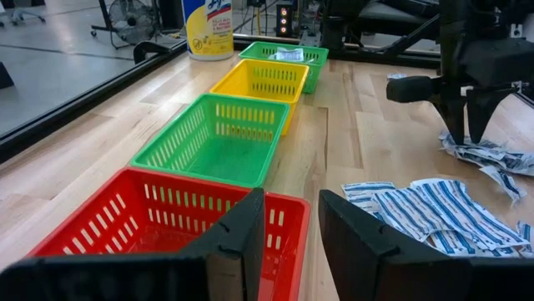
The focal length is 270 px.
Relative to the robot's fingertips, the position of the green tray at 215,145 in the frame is higher.
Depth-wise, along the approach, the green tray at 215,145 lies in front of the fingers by 255 mm.
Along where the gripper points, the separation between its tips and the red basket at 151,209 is 119 mm.
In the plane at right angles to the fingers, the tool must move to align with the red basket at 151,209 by 120 mm left and 78 mm down.
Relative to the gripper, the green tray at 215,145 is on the left.
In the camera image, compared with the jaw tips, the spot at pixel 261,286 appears lower.
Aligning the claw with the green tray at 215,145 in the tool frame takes 84 mm left and 60 mm down.
